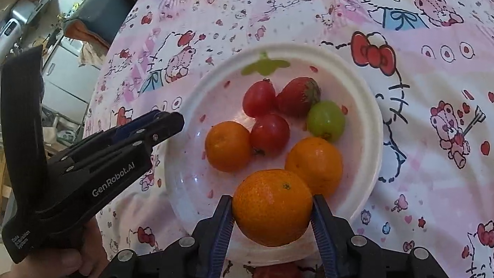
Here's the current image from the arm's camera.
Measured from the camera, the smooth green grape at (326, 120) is 15cm away.
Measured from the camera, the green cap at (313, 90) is 17cm away.
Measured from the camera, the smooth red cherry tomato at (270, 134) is 17cm away.
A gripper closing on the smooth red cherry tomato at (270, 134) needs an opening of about 3cm.
